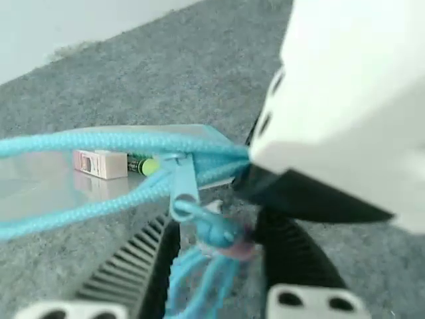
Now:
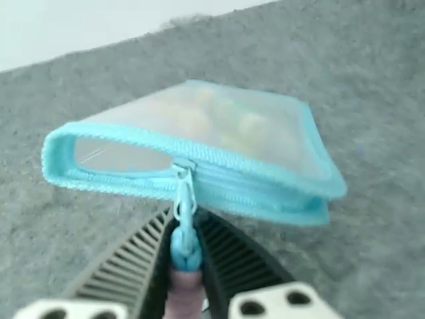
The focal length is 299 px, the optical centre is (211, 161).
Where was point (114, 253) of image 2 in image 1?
on the gripper
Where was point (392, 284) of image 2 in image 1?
hidden
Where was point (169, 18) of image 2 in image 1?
[54, 50]
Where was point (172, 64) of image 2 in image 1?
[65, 96]
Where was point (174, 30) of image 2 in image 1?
[63, 61]
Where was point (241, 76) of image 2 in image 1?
[135, 94]
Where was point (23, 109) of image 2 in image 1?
out of view
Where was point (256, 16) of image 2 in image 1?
[143, 35]
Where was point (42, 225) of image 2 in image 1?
out of view
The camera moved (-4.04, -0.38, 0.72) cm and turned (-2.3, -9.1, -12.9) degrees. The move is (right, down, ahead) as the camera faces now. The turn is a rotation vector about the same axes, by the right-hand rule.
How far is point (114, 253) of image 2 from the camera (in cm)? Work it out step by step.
In image 1: it moves with the camera, so can't triangulate
Depth by eye ≈ 9.5 cm
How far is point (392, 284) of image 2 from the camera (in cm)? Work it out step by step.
In image 1: hidden, so can't triangulate
Depth by eye ≈ 18.6 cm
